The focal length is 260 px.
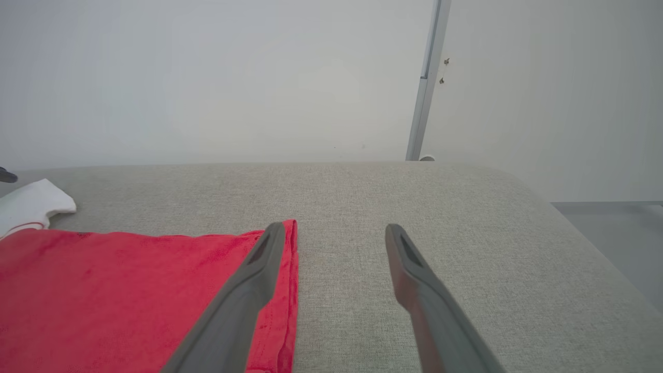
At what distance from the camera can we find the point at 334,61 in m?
0.475

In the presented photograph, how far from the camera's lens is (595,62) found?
22.51 inches

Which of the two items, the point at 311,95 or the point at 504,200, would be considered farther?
the point at 311,95

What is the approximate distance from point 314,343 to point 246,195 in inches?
7.70

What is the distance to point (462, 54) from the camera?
56.0cm

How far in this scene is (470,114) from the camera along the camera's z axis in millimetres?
636

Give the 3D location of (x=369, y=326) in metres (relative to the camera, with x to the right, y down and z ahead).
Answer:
(0.029, 0.104, 0.191)

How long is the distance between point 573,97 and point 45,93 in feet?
3.848

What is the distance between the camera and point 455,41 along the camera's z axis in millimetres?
545

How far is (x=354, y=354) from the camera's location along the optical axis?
0.578 ft

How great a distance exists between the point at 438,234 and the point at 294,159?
0.384m

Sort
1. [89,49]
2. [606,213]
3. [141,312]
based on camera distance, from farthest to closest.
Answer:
[606,213]
[89,49]
[141,312]

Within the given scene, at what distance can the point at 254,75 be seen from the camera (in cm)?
48.0

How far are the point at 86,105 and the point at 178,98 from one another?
18.6 centimetres

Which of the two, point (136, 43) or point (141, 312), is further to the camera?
point (136, 43)

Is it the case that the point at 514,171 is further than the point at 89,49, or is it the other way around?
the point at 514,171

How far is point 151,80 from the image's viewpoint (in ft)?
1.549

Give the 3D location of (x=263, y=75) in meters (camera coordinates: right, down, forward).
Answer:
(-0.125, -0.210, 0.481)

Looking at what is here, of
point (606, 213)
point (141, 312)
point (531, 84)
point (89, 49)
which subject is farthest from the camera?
point (606, 213)

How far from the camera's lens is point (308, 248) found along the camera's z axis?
0.812 feet

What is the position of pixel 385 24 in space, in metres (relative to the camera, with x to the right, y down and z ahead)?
(0.096, -0.286, 0.446)

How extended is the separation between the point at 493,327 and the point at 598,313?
9.9 cm

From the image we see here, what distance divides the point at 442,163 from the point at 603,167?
716 millimetres
